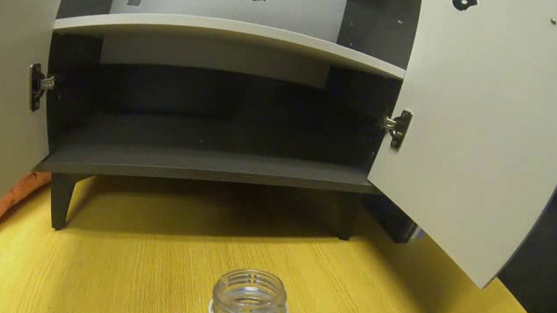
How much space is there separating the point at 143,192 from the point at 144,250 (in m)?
0.139

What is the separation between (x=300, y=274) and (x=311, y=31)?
52.9 centimetres

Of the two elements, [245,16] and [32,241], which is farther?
[245,16]

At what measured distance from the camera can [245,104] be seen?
51.8 centimetres

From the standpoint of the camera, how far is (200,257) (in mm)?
295

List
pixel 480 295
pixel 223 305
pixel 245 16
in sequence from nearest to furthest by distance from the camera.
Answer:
1. pixel 223 305
2. pixel 480 295
3. pixel 245 16

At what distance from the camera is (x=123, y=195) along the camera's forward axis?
1.226 ft

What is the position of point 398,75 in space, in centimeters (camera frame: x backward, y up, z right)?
(-32.7, 12.4, 15.3)

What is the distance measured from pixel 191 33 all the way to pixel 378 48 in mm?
297

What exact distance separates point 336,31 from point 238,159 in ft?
1.448

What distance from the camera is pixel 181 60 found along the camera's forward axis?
454 mm

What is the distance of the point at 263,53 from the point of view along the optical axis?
492 mm

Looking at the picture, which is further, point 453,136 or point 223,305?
point 453,136

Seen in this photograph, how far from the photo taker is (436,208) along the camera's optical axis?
258mm

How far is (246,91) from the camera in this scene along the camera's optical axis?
0.511m

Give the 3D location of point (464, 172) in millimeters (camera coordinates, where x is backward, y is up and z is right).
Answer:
(-237, -7, 185)

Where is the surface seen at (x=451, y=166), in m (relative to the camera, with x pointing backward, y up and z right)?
(-0.252, -0.002, 0.178)

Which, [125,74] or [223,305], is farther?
[125,74]

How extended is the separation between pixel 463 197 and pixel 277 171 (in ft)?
0.665

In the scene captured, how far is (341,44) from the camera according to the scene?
548 mm

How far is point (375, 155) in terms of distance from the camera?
37.3 centimetres

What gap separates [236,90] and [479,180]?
1.374 feet

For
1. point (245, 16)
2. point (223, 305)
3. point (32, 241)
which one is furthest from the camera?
point (245, 16)
